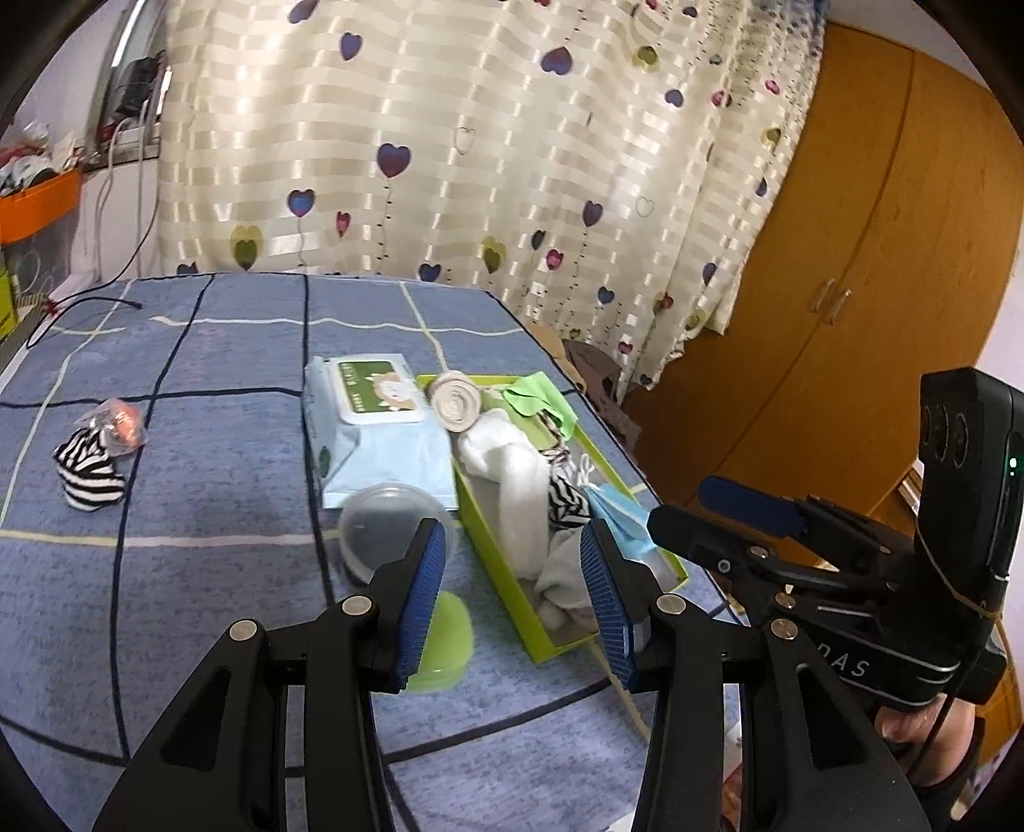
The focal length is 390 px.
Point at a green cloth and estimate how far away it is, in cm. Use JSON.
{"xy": [531, 394], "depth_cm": 41.0}
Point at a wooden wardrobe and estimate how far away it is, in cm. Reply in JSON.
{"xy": [823, 324], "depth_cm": 70.0}
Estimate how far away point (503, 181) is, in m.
0.642
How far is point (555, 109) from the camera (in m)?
0.531
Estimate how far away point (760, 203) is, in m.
0.732
